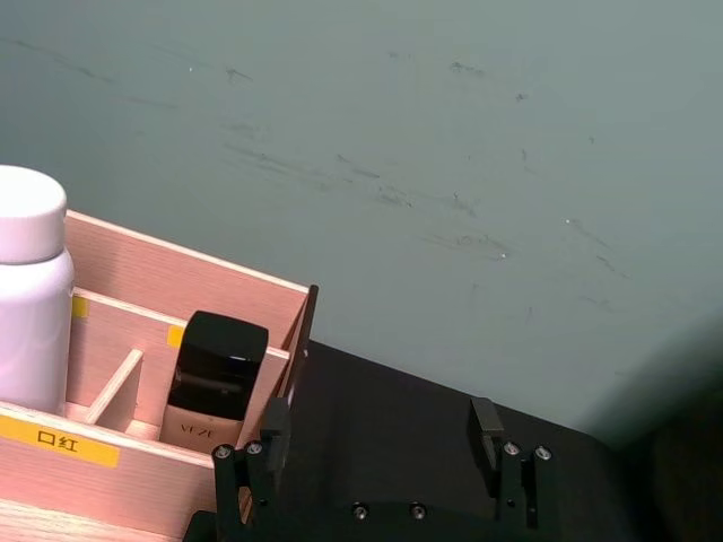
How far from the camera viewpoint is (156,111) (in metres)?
0.379

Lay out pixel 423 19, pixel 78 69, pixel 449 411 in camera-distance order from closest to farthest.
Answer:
1. pixel 423 19
2. pixel 78 69
3. pixel 449 411

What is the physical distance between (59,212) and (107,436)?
95 millimetres

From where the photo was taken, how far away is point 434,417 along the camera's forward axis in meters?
0.425

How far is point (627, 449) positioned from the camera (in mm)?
508

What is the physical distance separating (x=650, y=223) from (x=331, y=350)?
0.319m

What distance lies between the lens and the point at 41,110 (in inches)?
15.17

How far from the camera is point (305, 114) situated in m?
0.371

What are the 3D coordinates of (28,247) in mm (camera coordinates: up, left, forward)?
(9, 127, 170)

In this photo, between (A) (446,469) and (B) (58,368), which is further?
(A) (446,469)

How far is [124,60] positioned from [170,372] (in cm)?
27.1

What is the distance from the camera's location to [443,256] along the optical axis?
0.423m

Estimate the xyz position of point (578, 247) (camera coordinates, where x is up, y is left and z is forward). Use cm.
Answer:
(2.2, -20.3, 40.9)

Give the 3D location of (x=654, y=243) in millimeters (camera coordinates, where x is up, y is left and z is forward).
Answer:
(25, -269, 401)

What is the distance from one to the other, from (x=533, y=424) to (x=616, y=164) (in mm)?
273

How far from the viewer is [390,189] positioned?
0.396 m

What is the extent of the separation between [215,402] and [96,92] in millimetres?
313

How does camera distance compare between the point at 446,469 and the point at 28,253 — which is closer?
the point at 28,253

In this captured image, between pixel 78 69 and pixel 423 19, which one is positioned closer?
pixel 423 19

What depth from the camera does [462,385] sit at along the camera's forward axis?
494mm

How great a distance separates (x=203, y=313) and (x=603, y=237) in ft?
1.168

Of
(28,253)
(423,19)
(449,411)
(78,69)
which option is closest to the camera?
(28,253)

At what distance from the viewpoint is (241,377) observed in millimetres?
202
